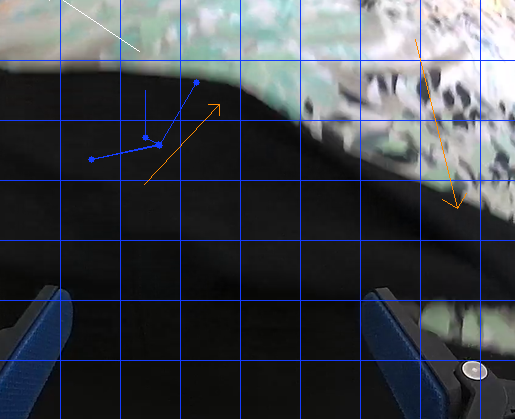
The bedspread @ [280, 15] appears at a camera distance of 43.6 centimetres.
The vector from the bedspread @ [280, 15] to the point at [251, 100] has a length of 20.4 centimetres.
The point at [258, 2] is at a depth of 44.0 centimetres.
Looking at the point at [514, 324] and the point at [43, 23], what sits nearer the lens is the point at [514, 324].
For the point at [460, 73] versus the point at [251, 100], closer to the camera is the point at [251, 100].
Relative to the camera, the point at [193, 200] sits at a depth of 21.9 centimetres.
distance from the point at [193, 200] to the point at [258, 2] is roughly 34.8 centimetres
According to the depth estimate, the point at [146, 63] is 32.2 centimetres from the camera.
